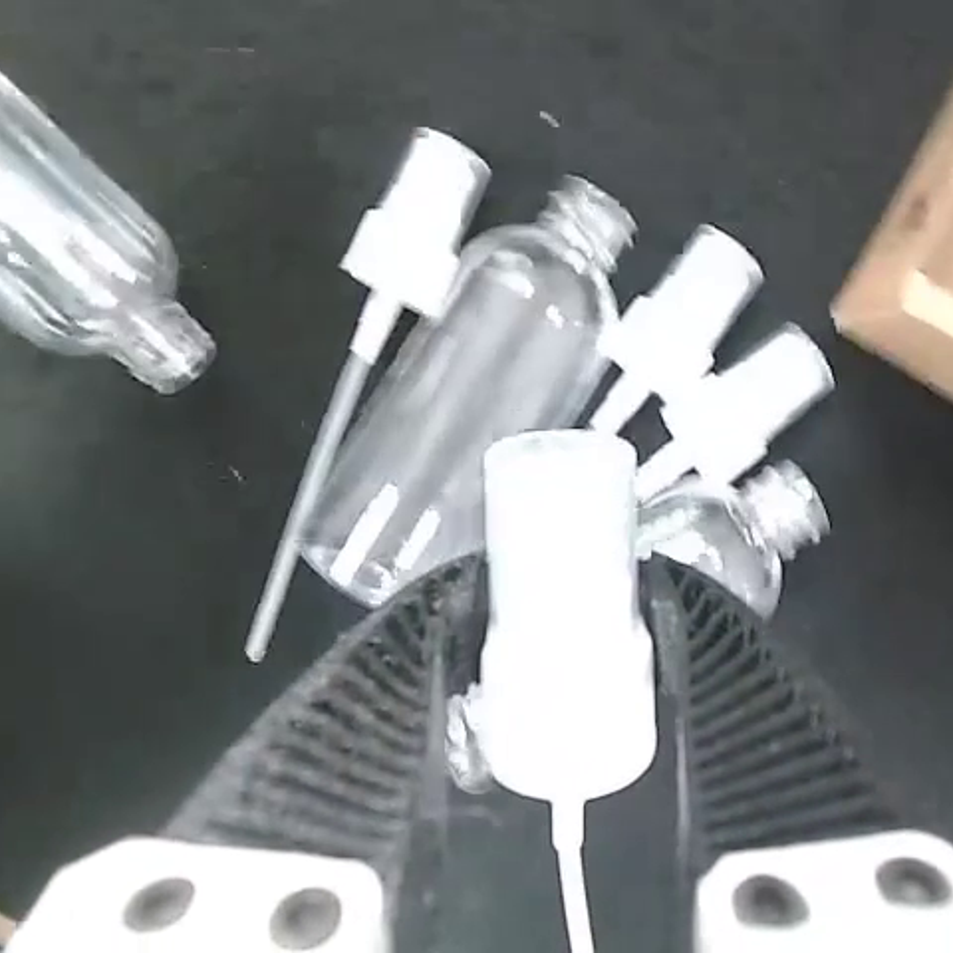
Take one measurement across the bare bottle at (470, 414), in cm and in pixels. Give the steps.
True span ~ 12.5 cm
Endpoints: (356, 596), (607, 196)
Span in the image = sqrt((607 - 356)**2 + (596 - 196)**2) = 472 px
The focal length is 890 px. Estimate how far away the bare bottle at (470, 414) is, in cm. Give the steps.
Depth = focal length * true span / span in the image = 890 * 12.5 / 472 = 23.6 cm
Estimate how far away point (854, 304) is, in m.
0.23
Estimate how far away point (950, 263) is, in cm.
24.1
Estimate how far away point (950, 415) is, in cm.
24.7
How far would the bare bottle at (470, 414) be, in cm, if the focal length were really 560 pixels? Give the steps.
Depth = focal length * true span / span in the image = 560 * 12.5 / 472 = 14.8 cm
